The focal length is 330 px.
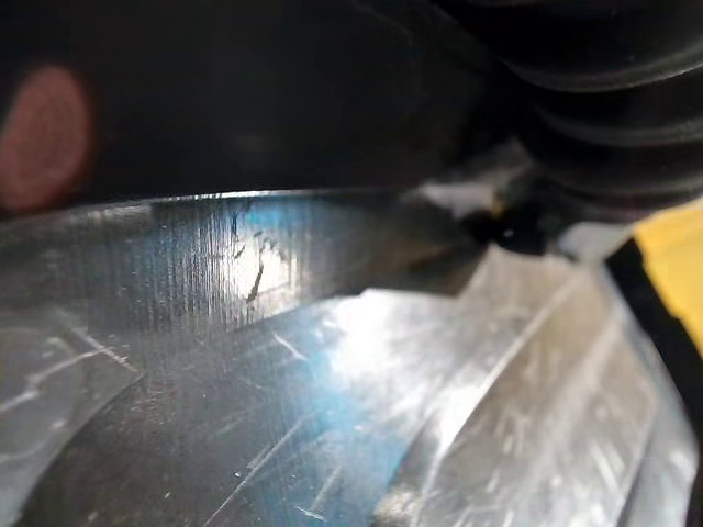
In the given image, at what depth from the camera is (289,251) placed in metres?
0.071

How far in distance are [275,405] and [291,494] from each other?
0.019m

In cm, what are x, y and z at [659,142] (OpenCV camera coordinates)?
(6.0, -2.6, 6.7)

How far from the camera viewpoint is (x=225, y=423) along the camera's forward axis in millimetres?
60

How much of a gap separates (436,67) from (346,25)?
21 mm

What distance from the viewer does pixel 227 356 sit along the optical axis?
61 millimetres

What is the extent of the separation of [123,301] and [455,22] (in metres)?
0.076

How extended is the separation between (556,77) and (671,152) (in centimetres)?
2.9

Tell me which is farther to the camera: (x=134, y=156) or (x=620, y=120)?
(x=620, y=120)

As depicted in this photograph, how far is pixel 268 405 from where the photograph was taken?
0.067m

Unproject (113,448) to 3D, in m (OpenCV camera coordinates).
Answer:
(-0.036, 0.025, 0.048)

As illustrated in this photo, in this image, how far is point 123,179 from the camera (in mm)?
47

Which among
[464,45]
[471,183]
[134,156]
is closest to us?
[134,156]

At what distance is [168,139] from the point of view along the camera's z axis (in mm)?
48

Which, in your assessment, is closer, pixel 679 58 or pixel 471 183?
pixel 679 58

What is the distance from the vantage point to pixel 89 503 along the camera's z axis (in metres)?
0.048

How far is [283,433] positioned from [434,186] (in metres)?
0.080

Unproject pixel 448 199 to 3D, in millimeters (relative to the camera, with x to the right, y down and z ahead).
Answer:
(29, -25, 111)

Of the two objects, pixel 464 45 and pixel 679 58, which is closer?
pixel 679 58

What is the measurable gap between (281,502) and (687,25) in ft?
0.424

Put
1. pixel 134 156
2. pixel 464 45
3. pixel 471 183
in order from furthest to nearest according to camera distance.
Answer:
pixel 471 183
pixel 464 45
pixel 134 156

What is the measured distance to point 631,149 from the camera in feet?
0.240

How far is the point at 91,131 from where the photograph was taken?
4.7cm
